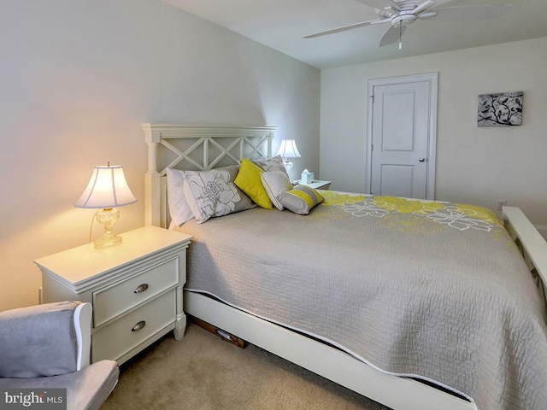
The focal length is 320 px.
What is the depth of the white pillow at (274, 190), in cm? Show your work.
Edge pixels: (263, 171), (283, 210)
Actual size ≈ 35.2 cm
Size in the image = √((283 - 263)² + (210 - 171)²) = 44 px
Depth = focal length · actual size / size in the image = 320 · 35.2 / 44 = 256.0 cm
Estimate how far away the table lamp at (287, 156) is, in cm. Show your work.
Edge pixels: (293, 139), (287, 172)
Actual size ≈ 39.1 cm
Size in the image = √((293 - 287)² + (172 - 139)²) = 34 px
Depth = focal length · actual size / size in the image = 320 · 39.1 / 34 = 368.0 cm
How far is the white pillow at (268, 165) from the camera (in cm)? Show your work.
Edge pixels: (253, 161), (285, 167)
Actual size ≈ 30.5 cm
Size in the image = √((285 - 253)² + (167 - 161)²) = 33 px
Depth = focal length · actual size / size in the image = 320 · 30.5 / 33 = 295.8 cm
